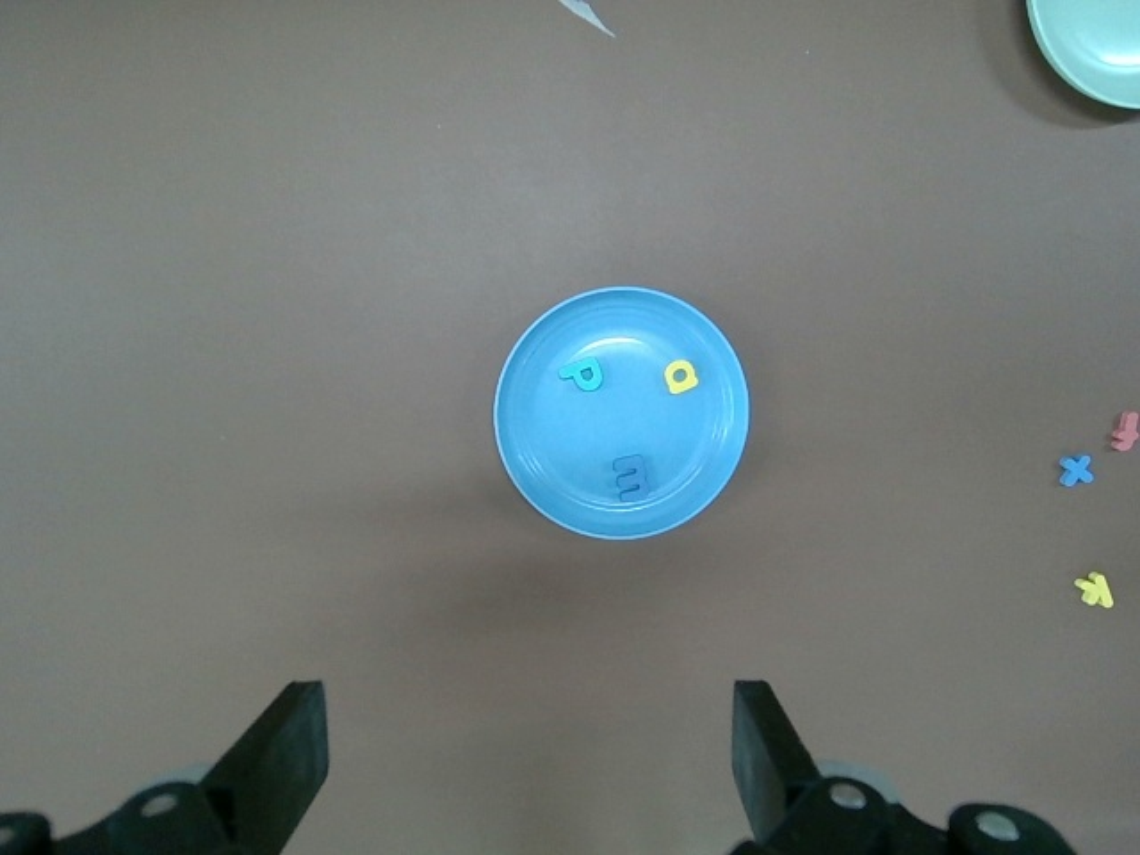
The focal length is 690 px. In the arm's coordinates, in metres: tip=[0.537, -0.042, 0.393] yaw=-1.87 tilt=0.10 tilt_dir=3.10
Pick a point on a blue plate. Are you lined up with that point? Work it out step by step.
Blue plate: at (535, 444)
Going straight down, the gripper lands at: (549, 422)
Error right in the picture ≈ -0.011 m
Error up in the picture ≈ -0.017 m
Picture right, in the arm's axes = (cos(yaw), sin(yaw)) = (cos(-1.87), sin(-1.87)) = (-0.295, -0.956)
Picture up, in the arm's axes = (-sin(yaw), cos(yaw)) = (0.956, -0.295)
Move = error right × picture right + error up × picture up = -0.011 × (-0.295, -0.956) + (-0.017) × (0.956, -0.295) = (-0.013, 0.016) m
Target = tip + move = (0.537, -0.042) + (-0.013, 0.016) = (0.524, -0.026) m
Distance to move = √((-0.013)² + 0.016²) = 0.021 m
Lined up (within 0.02 m)? 0.021 ≥ 0.02, so no
